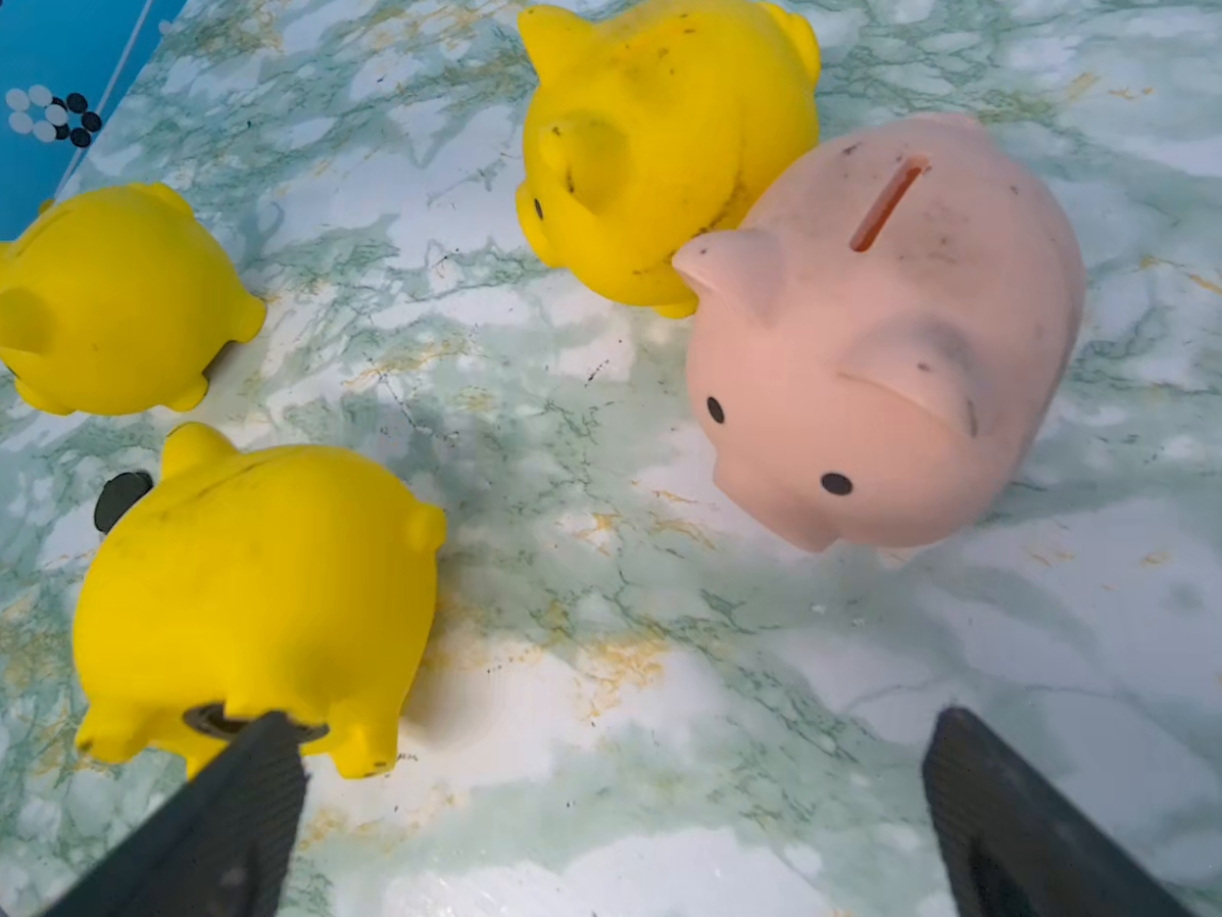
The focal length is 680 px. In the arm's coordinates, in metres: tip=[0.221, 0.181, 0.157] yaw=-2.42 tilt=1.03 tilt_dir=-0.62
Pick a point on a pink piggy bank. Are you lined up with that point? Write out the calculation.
Pink piggy bank: at (887, 318)
Going straight down, the gripper lands at: (762, 769)
Offset right in the image ≈ 0.053 m
Offset up in the image ≈ 0.083 m
Image right, in the arm's axes = (cos(yaw), sin(yaw)) = (cos(-2.42), sin(-2.42)) = (-0.751, -0.661)
Image up, in the arm's axes = (-sin(yaw), cos(yaw)) = (0.661, -0.751)
Move = offset right * image right + offset up * image up = 0.053 * (-0.751, -0.661) + 0.083 * (0.661, -0.751) = (0.015, -0.097) m
Goal = tip + move = (0.221, 0.181) + (0.015, -0.097) = (0.236, 0.084) m
Distance to move = sqrt(0.015^2 + (-0.097)^2) = 0.098 m
Lined up (within 0.02 m)? 0.098 >= 0.02, so no
